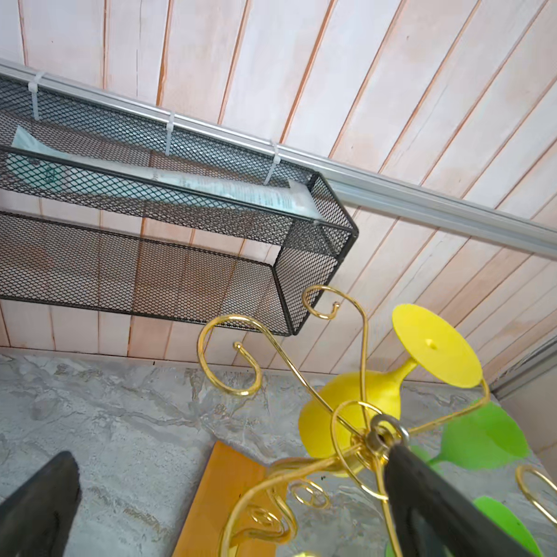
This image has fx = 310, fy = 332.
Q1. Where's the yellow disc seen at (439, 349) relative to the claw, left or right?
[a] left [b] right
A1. [b] right

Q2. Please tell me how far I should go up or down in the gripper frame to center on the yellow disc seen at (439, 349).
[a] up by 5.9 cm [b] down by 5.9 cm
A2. [b] down by 5.9 cm

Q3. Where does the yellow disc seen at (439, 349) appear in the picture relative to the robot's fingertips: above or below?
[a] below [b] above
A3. [b] above

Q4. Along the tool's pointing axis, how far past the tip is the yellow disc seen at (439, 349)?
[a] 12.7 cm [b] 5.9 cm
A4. [a] 12.7 cm

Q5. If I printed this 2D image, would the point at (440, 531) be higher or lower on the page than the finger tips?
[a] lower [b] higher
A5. [a] lower

